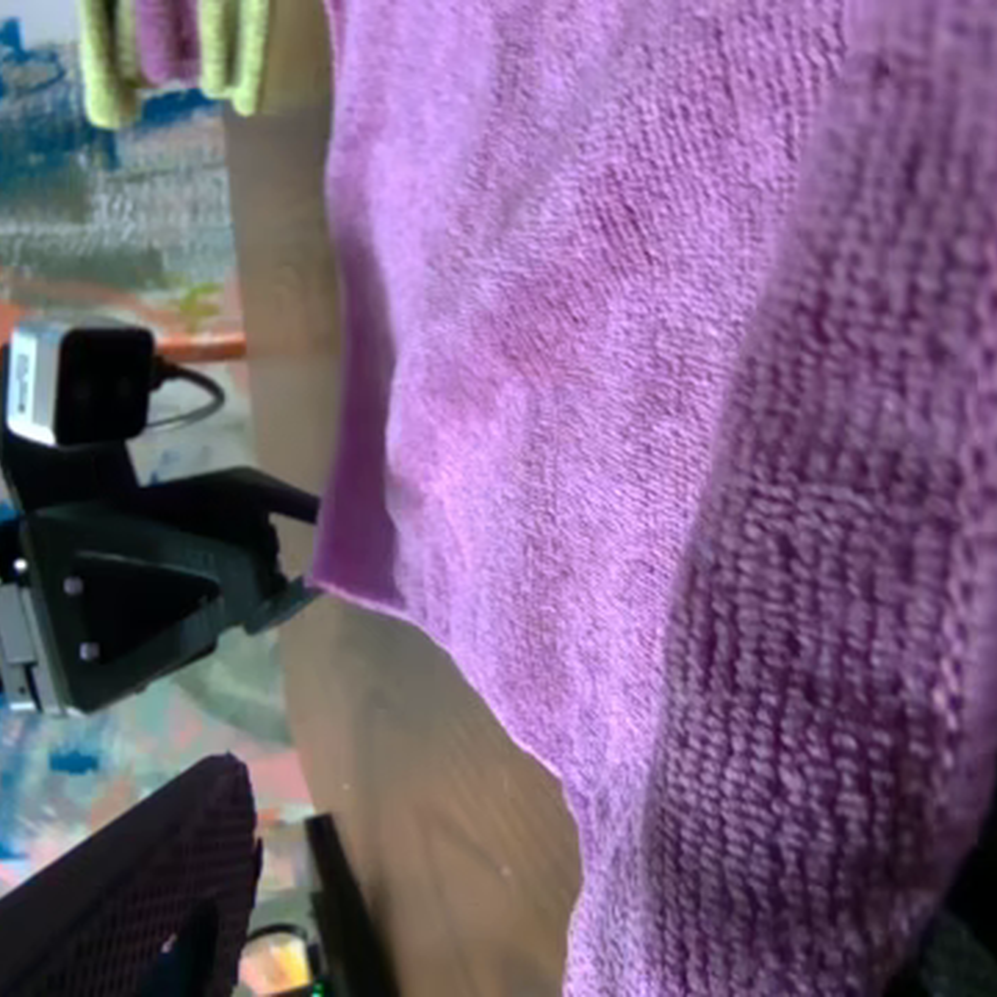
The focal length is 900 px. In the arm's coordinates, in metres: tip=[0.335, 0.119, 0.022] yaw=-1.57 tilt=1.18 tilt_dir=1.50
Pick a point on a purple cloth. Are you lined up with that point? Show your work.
Purple cloth: at (715, 220)
Where the gripper would land if it went straight down: (810, 743)
Error right in the picture ≈ -0.026 m
Error up in the picture ≈ 0.059 m
Picture right, in the arm's axes = (cos(yaw), sin(yaw)) = (cos(-1.57), sin(-1.57)) = (0.001, -1.000)
Picture up, in the arm's axes = (-sin(yaw), cos(yaw)) = (1.000, 0.001)
Move = error right × picture right + error up × picture up = -0.026 × (0.001, -1.000) + 0.059 × (1.000, 0.001) = (0.059, 0.026) m
New position = tip + move = (0.335, 0.119) + (0.059, 0.026) = (0.394, 0.145) m
Length of the move = √(0.059² + 0.026²) = 0.064 m
Lined up (within 0.02 m)? 0.064 ≥ 0.02, so no
